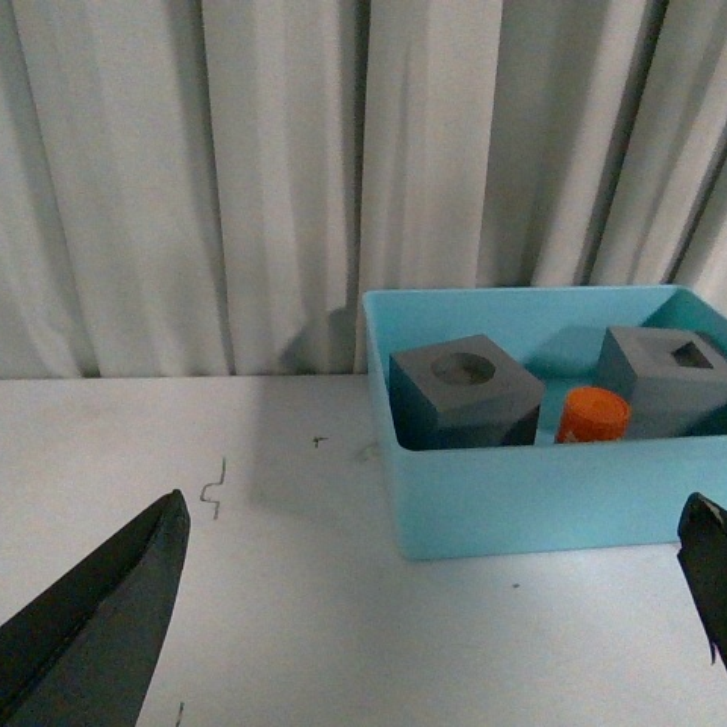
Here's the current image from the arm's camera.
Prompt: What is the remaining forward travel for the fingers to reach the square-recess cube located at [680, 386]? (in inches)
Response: 12.8 inches

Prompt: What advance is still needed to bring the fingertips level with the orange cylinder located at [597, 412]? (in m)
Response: 0.289 meters

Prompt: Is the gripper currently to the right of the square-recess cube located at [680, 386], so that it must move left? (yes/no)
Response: No

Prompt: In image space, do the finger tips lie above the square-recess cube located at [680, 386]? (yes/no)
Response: No

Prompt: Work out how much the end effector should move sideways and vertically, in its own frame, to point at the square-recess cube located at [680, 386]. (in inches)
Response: 9.4 inches to the right, 6.9 inches down

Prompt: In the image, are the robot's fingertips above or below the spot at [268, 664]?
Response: Above

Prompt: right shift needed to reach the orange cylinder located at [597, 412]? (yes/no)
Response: Yes

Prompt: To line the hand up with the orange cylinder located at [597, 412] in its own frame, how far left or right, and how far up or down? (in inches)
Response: 6.3 inches to the right, 7.0 inches down

